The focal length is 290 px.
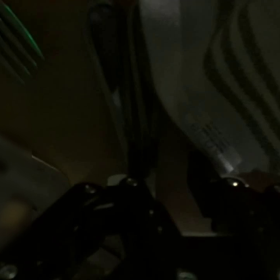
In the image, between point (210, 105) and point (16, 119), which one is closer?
point (210, 105)

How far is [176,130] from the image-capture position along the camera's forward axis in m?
0.176

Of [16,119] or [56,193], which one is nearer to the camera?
[16,119]

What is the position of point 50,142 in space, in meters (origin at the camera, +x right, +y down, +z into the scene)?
(-0.057, 0.001, 0.176)

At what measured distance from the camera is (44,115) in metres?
0.169

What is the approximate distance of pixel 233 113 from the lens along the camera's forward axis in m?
0.138

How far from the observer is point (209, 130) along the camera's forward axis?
0.476 feet

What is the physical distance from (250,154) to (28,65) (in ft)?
0.425

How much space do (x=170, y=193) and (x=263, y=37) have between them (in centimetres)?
11.2

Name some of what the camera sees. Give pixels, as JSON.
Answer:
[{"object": "striped towel", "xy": [259, 78]}]

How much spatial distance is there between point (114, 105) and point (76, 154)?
46mm

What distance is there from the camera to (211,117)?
0.462 ft

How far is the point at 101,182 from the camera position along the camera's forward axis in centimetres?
18.9

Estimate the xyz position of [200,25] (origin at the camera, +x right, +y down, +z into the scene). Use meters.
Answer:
(0.023, -0.045, 0.115)

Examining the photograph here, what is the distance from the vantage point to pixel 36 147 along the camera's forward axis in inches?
6.96

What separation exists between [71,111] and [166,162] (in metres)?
0.068

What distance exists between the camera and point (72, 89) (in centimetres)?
16.4
